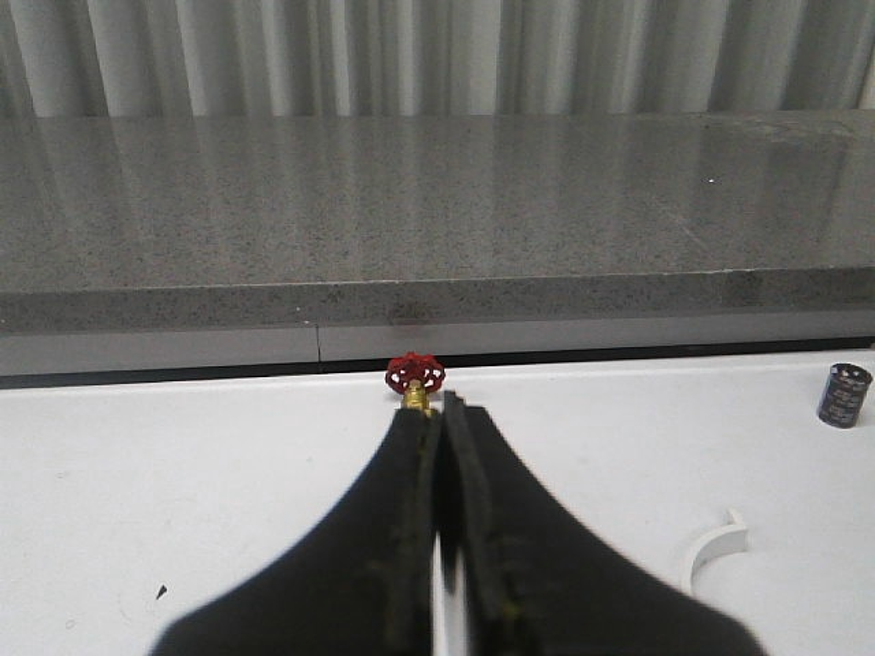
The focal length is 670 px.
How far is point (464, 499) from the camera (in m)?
0.09
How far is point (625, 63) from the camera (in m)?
1.12
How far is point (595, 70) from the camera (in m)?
1.15
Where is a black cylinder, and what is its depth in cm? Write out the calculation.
Location: (849, 381)
Opposite edges: (832, 425), (854, 365)
Size in the image = √((854 - 832)² + (425 - 365)²) = 64 px
Physical size ≈ 5.2 cm
Depth = focal length · physical size / size in the image = 670 · 5.2 / 64 = 54.4 cm
